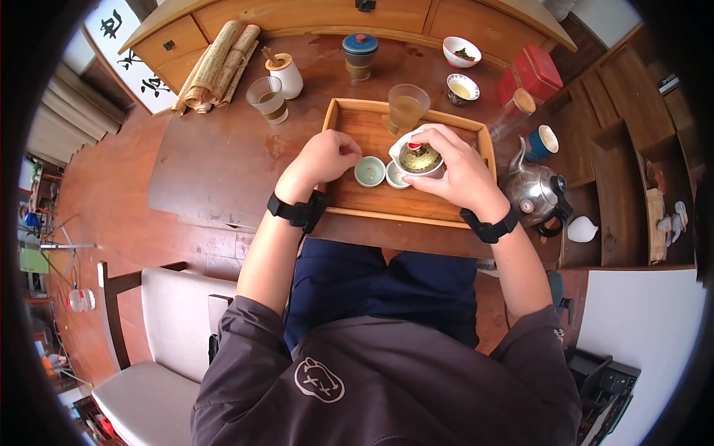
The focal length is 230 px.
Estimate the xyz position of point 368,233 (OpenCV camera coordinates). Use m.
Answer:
(0.007, 0.006, 0.445)

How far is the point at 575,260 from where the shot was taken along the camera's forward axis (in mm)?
1164

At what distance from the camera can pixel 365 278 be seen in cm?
48.9

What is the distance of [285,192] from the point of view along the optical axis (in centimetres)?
29.4

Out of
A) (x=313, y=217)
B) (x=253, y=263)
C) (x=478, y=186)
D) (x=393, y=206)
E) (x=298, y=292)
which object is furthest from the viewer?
(x=298, y=292)

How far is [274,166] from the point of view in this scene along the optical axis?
44.7cm

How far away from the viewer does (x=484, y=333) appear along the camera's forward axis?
3.419 feet

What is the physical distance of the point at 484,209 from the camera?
11.06 inches

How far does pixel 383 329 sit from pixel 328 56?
67.4cm

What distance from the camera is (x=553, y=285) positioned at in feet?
2.952

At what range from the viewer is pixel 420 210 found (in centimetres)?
43.7

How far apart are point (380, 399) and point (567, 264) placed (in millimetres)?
1832

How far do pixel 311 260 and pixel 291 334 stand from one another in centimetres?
18.5

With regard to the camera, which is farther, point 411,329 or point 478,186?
point 411,329

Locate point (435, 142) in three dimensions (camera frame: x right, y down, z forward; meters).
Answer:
(0.092, -0.113, 0.267)

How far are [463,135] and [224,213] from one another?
1.857ft

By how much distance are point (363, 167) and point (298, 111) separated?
21.4 centimetres

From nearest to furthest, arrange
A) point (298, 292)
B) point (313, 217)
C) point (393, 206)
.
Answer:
point (313, 217) < point (393, 206) < point (298, 292)

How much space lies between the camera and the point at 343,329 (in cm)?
39.0

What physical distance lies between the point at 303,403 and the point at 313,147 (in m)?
0.344

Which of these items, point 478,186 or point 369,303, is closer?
point 478,186

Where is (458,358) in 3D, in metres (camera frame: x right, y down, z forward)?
(0.146, 0.198, 0.292)
